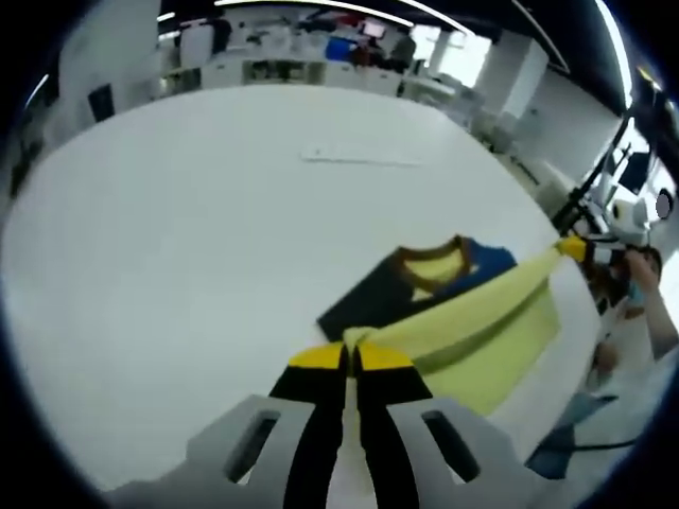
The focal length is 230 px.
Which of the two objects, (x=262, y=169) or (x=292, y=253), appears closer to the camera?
(x=292, y=253)

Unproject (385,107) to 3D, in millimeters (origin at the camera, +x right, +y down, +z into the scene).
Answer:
(137, -511, 697)

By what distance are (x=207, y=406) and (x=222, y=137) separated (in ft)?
1.515

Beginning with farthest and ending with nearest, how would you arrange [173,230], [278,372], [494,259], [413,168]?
1. [413,168]
2. [494,259]
3. [173,230]
4. [278,372]

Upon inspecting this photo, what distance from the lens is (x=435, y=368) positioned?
169 millimetres

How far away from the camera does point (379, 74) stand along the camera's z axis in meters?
1.740

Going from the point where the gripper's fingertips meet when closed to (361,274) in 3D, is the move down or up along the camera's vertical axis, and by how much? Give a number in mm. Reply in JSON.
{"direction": "up", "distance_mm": 22}

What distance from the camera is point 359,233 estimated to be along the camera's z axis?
0.287 metres

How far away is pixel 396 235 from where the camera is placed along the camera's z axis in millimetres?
300

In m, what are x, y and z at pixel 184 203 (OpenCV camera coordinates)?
(-0.232, -0.064, 0.253)

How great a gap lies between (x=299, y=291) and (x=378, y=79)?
92.63 inches

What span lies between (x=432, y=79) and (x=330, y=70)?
8.235 ft

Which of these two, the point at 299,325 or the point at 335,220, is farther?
the point at 335,220

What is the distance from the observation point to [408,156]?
0.465 m

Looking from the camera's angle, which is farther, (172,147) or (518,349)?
(172,147)

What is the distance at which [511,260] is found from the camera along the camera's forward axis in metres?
0.319

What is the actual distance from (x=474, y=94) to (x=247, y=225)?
2.592 m

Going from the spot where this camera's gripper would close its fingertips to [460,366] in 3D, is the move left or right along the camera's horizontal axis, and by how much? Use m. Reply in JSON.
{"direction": "right", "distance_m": 0.110}

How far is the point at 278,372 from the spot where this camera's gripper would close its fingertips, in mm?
93

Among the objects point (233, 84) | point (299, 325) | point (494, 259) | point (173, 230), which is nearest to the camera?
point (299, 325)

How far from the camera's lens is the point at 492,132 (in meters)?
2.512

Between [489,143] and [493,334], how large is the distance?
11.687 feet

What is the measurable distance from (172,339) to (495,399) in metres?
0.350

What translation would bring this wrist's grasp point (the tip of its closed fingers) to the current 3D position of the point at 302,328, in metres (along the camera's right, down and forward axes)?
(-0.040, 0.024, 0.075)

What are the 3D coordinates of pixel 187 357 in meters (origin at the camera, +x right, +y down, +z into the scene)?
(-0.148, 0.101, 0.150)

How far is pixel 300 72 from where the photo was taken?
3.088m

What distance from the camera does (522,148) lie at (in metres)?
3.327
